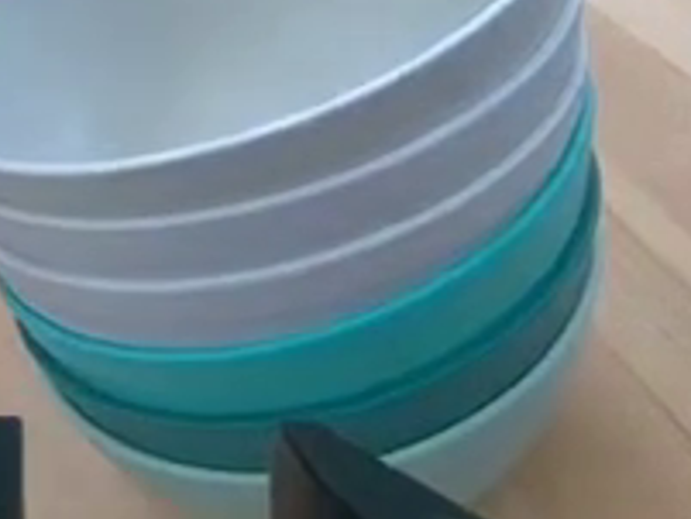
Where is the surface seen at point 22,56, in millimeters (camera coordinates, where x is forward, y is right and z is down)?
(285, -85, -54)

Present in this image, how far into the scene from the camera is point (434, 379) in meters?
0.237

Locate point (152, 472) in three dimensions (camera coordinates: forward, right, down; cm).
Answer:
(26.0, -4.6, 5.1)

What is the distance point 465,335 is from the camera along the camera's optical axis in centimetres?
23.6

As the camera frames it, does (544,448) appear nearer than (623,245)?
Yes

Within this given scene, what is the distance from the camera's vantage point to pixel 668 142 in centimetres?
43.2

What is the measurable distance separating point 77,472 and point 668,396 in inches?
7.03

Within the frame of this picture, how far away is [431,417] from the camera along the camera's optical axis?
9.55 inches

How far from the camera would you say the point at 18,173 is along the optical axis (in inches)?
8.04

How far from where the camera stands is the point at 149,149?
31.5 centimetres

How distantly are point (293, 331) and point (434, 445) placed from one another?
0.150ft

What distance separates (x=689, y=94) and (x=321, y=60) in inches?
7.52

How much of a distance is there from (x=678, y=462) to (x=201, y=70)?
0.170 metres

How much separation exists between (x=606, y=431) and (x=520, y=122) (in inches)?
5.95

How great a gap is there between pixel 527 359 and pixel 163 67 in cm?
13.1

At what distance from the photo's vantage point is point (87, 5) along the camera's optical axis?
298 mm

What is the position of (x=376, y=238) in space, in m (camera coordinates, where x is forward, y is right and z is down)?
(0.213, 0.004, -0.004)

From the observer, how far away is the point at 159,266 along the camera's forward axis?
212 mm

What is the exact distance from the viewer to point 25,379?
0.390 meters
